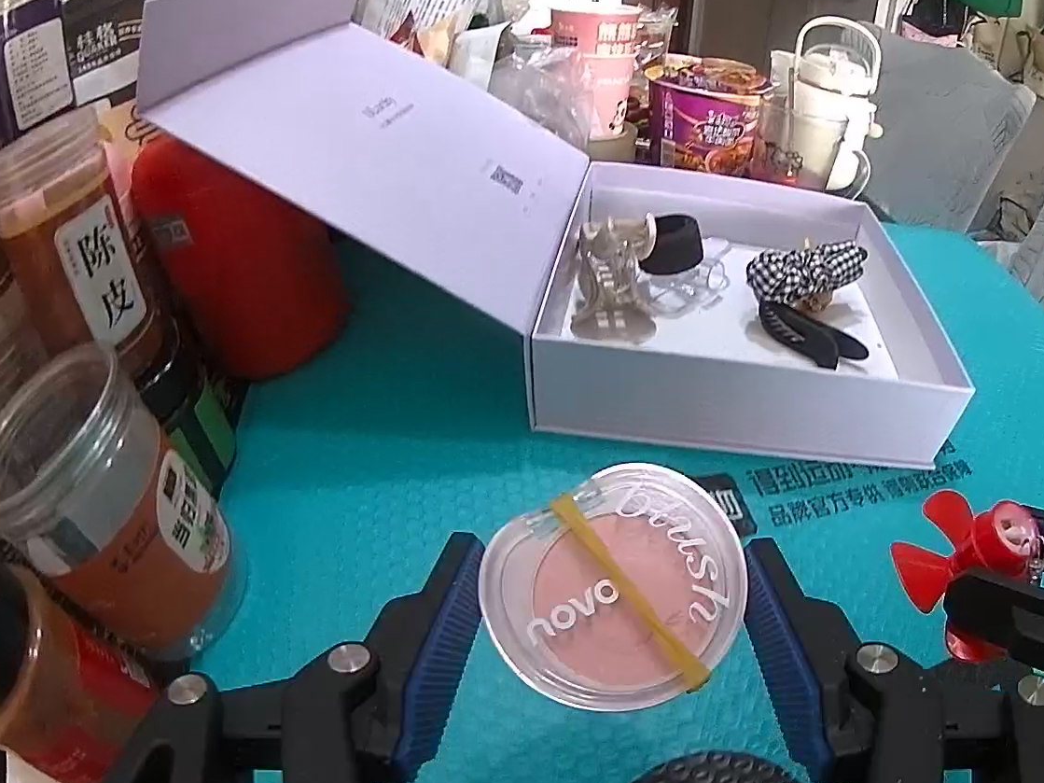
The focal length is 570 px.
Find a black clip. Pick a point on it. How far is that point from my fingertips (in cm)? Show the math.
Where the fingertips would meet: at (605, 546), depth ~ 13.1 cm
Black clip: at (806, 336), depth ~ 33.2 cm
Forward = object depth - fingertip depth = 33.2 - 13.1 = 20.1 cm
Right of the fingertips ~ 12.2 cm
Down from the fingertips ~ -7.2 cm
Distance = sqrt(forward**2 + right**2 + down**2) = sqrt(20.1**2 + 12.2**2 + (-7.2)**2) = 24.6 cm
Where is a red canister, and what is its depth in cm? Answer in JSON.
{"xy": [246, 271], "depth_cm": 25.4}
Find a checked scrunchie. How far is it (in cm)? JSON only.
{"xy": [806, 275], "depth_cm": 33.6}
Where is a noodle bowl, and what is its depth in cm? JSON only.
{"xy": [708, 121], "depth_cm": 50.5}
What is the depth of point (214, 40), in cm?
19.7
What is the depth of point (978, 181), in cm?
63.4
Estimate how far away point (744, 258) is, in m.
0.422
